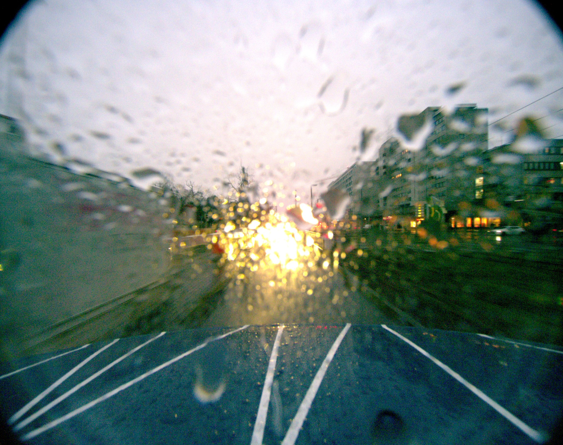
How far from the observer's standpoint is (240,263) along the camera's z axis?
822 cm

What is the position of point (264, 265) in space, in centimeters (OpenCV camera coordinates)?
(-75, 170, 835)

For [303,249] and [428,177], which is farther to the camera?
[428,177]

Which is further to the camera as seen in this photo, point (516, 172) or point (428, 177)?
point (428, 177)

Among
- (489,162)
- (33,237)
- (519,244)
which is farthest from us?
(489,162)

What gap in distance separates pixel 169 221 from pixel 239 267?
3.13 m

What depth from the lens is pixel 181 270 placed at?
5222 millimetres

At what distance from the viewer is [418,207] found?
42.9 meters

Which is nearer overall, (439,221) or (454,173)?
(439,221)

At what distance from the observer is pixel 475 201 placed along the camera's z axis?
38306mm

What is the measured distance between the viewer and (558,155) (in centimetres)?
4561

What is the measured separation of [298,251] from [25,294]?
1039 cm

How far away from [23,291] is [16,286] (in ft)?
0.46

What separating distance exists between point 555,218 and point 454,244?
45.1m

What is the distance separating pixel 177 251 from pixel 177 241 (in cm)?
27

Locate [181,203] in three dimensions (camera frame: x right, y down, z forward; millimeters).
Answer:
(-2711, -582, 5309)

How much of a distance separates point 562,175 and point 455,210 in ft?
99.9

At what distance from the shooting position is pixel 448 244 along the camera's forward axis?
1625 cm

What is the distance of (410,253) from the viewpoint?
1054 centimetres

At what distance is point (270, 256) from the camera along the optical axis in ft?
33.7

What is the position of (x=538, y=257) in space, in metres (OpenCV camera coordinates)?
(12.79, 1.61, 9.86)

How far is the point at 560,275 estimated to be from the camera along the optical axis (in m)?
6.44

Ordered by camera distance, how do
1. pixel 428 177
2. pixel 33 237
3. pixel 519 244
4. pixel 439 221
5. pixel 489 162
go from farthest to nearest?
pixel 428 177 → pixel 489 162 → pixel 439 221 → pixel 519 244 → pixel 33 237
